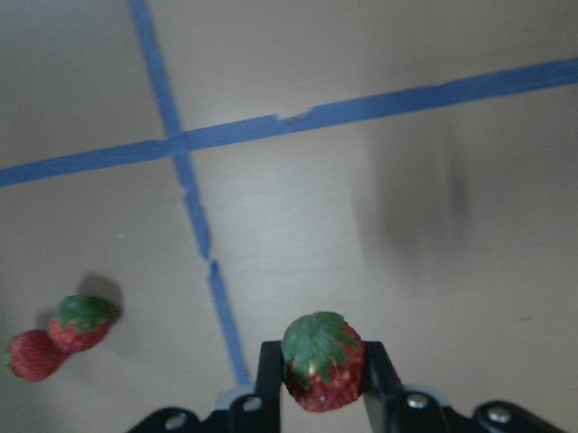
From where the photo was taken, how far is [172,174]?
21.8 centimetres

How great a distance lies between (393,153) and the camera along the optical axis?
189 mm

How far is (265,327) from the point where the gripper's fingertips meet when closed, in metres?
0.078

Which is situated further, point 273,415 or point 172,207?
point 172,207

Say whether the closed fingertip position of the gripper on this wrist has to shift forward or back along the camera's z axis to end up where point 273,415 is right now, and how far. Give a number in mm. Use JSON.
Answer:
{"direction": "back", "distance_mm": 51}

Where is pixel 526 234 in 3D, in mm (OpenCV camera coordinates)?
(105, 8, 186)

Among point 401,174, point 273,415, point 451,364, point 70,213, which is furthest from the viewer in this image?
point 70,213

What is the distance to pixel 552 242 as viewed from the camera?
185 mm

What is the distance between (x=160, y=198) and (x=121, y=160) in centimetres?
2.8

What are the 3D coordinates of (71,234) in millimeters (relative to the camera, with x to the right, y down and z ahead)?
(-128, 9, 245)

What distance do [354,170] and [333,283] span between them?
60mm

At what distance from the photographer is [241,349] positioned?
24.2 cm

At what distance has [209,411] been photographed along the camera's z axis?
264mm

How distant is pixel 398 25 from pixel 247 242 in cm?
12.4

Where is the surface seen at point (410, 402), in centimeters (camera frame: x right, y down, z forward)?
(3.2, 5.0, 11.2)

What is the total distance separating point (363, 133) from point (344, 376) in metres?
0.105

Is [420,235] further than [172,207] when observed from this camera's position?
No

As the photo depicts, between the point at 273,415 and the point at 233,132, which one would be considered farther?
the point at 233,132

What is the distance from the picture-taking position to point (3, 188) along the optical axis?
24.6 centimetres

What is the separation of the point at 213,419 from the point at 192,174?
0.130m

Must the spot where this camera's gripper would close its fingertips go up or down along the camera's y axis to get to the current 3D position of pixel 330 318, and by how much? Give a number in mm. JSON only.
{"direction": "up", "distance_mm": 21}

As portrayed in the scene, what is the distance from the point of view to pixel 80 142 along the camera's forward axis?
22.4cm

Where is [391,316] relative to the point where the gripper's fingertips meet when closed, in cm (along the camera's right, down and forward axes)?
(3.9, -0.8, 5.3)

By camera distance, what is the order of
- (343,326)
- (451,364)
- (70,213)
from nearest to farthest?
(343,326) → (451,364) → (70,213)

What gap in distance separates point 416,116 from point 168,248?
0.478 ft

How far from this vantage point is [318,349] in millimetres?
139

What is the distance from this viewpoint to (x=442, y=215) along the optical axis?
0.631 feet
